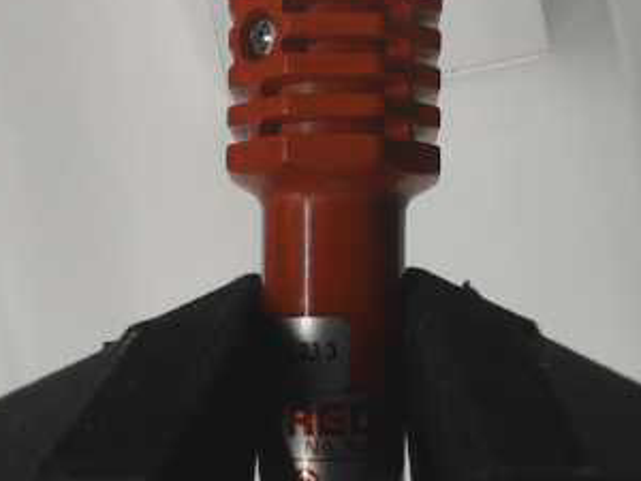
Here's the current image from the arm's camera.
Need depth of pixel (x=385, y=107) from the camera. Use millimeters.
Pixel (x=385, y=107) sits about 151 millimetres away.
Camera-to-pixel (x=251, y=169) range, in millimeters?
Somewhere near 154 millimetres.
camera to pixel (x=325, y=400) distance pls
Use millimeters.
Its depth is about 150 millimetres.
How far is pixel (x=428, y=35) from where the picture was taken, in millimeters?
Somewhere near 156 millimetres.
From the camera's viewpoint, is pixel (x=492, y=340) closer in than pixel (x=464, y=129)? Yes or no?
Yes
How much distance separates the camera from pixel (x=90, y=407), in millimeters?
It's about 106 millimetres away.
How far apart, point to point, are pixel (x=464, y=129) and pixel (x=90, y=407), in millimeters?
152 millimetres
